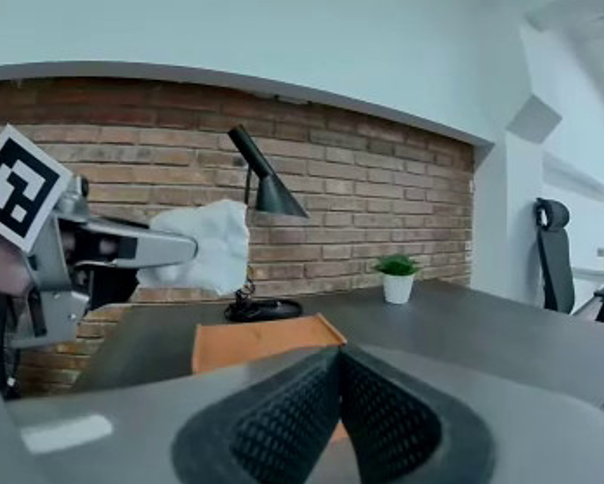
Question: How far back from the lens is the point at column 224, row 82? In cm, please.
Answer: 70.5 centimeters

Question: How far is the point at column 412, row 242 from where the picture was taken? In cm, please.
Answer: 106.7 centimeters

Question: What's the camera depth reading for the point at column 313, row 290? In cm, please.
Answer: 94.6 centimeters

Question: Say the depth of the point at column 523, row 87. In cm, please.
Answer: 83.0 centimeters

